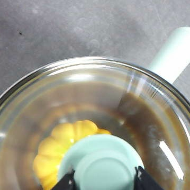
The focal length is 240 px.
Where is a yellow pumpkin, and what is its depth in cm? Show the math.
Pixel: (56, 150)
Edge pixels: (35, 174), (92, 121)
Size in the image = sqrt((92 - 35)^2 + (174 - 121)^2) = 78 px
Real size ≈ 5.8 cm
Depth = focal length * real size / size in the image = 240 * 5.8 / 78 = 17.8 cm
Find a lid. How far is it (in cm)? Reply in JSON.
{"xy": [91, 123], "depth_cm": 19.3}
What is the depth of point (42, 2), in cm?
33.8
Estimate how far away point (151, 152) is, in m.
0.18
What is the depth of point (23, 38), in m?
0.33
